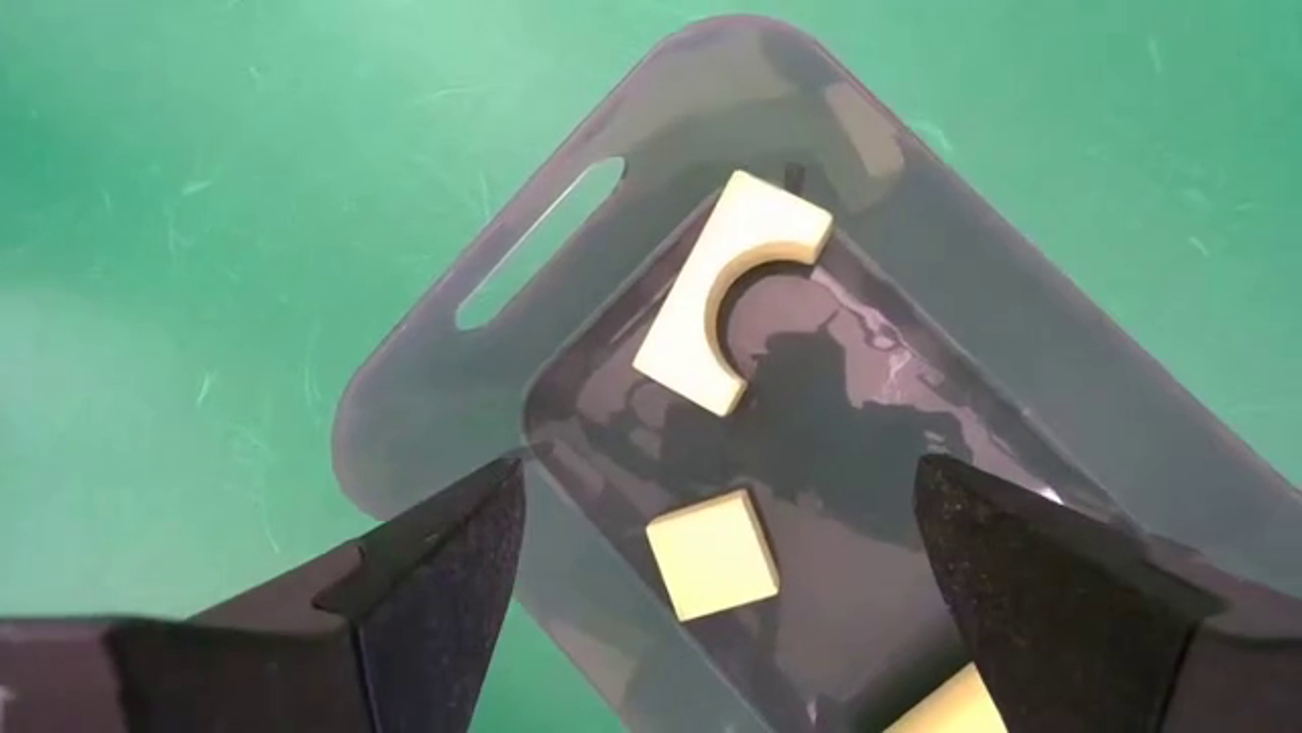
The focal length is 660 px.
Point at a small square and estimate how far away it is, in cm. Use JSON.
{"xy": [708, 558], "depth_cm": 18.9}
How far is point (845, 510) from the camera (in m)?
0.196
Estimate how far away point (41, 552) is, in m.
0.261
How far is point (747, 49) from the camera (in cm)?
13.1
